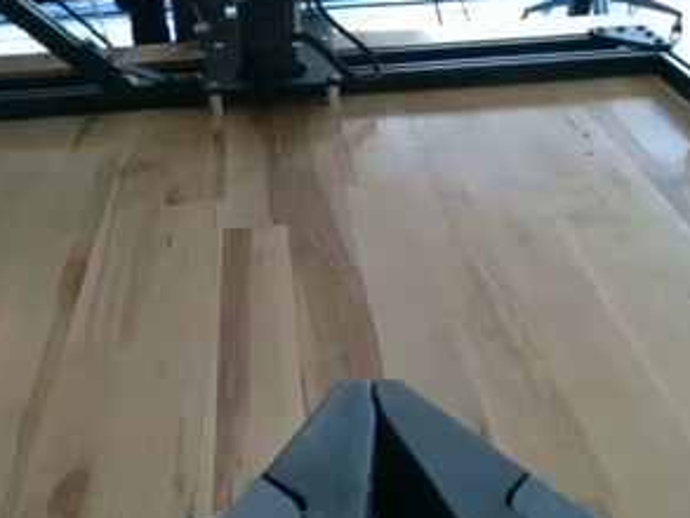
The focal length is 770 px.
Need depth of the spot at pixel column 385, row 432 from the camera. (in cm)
8.8 centimetres

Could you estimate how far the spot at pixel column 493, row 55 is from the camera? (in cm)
75.3 centimetres

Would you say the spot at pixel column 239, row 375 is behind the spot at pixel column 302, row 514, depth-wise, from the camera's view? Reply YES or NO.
YES

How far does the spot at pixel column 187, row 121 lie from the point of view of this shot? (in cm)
67.7 centimetres

